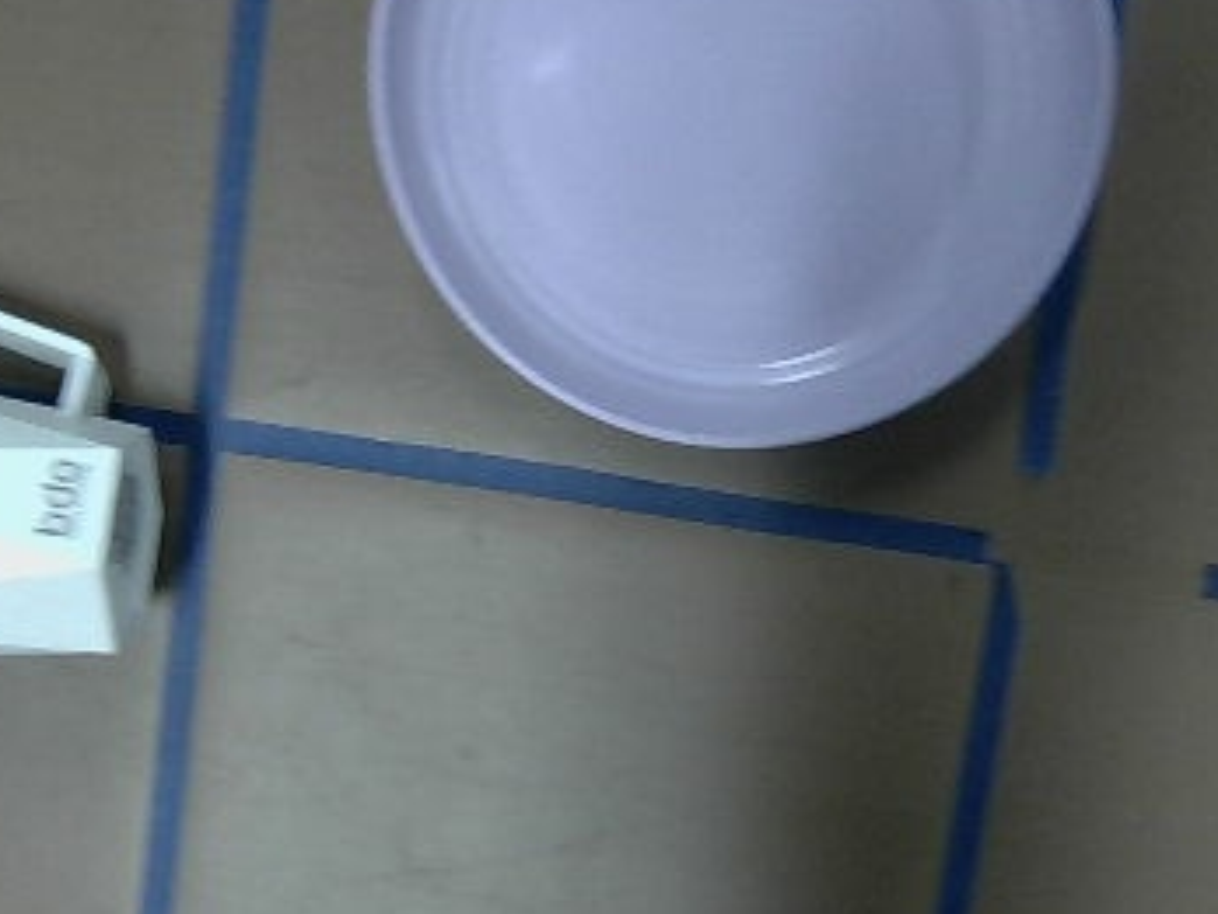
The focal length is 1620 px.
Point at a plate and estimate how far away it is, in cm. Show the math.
Pixel: (747, 36)
Endpoints: (369, 68), (1114, 68)
Size in pixels = 1114 - 369 = 745 px
Physical size ≈ 20.6 cm
Depth = focal length × physical size / size in pixels = 1620 × 20.6 / 745 = 44.8 cm
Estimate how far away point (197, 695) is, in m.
0.490
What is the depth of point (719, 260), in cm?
46.5
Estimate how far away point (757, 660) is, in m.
0.486
